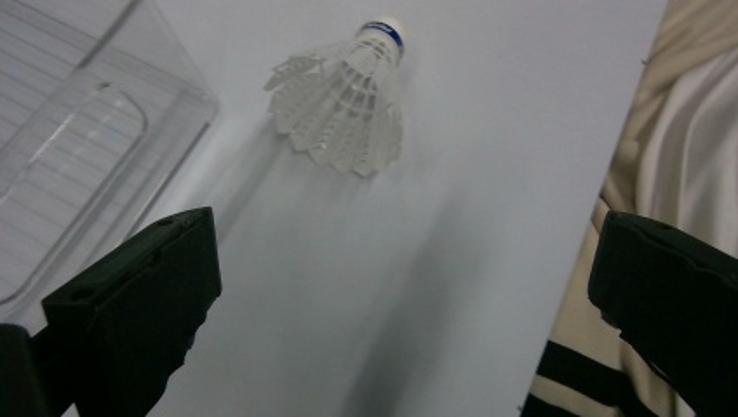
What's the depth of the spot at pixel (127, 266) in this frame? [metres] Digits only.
0.063
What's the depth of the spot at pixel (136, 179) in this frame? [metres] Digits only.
0.186
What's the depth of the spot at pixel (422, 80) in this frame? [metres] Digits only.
0.208
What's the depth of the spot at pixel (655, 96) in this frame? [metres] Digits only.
0.262
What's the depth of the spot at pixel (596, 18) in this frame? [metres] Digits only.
0.223
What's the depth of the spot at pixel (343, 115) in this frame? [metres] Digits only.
0.200
